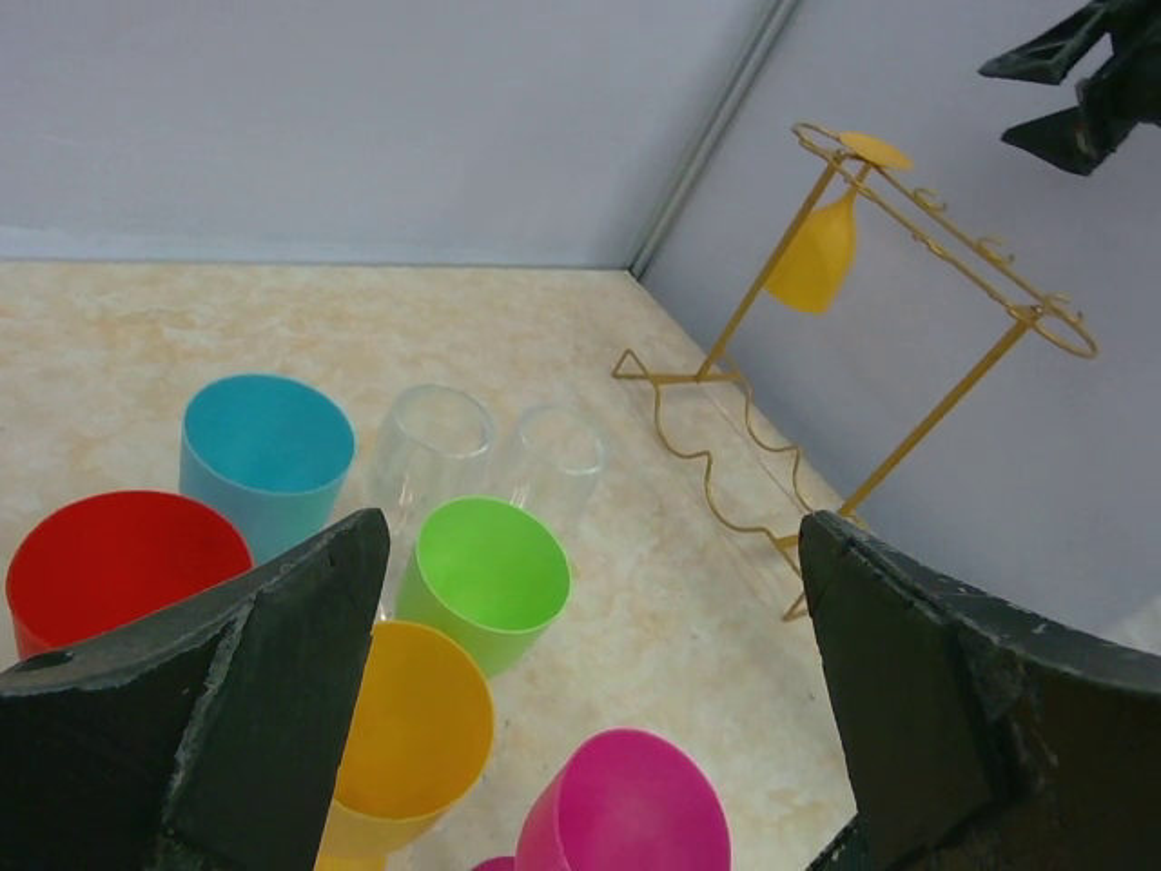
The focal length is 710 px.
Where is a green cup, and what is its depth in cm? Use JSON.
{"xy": [485, 581], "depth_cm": 41.5}
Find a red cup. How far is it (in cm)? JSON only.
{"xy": [122, 554], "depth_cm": 30.9}
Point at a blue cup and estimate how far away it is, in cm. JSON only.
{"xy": [267, 445], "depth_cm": 40.4}
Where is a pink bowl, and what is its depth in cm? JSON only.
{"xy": [630, 806], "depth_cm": 34.2}
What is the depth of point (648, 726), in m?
0.524
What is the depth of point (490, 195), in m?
0.867
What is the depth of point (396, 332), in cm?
72.6
